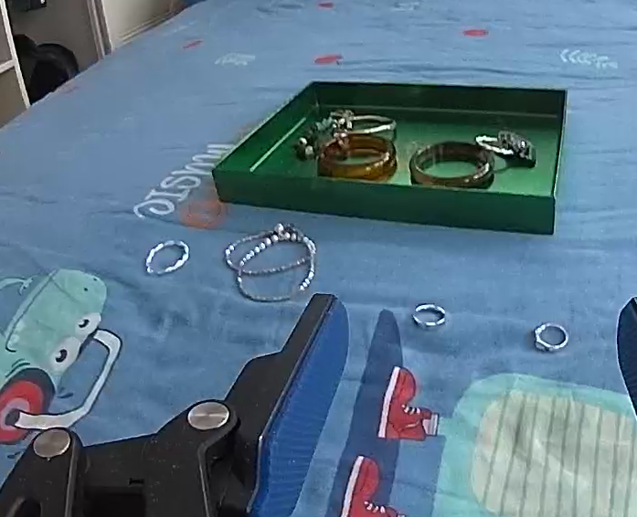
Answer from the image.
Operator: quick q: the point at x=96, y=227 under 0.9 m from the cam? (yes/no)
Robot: yes
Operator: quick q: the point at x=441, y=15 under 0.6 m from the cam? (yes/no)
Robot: no
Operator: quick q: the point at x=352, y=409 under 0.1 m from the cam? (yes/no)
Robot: no
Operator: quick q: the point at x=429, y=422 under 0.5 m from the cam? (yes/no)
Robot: yes
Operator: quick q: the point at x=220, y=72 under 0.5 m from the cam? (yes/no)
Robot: no
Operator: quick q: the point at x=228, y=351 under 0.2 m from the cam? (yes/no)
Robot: no
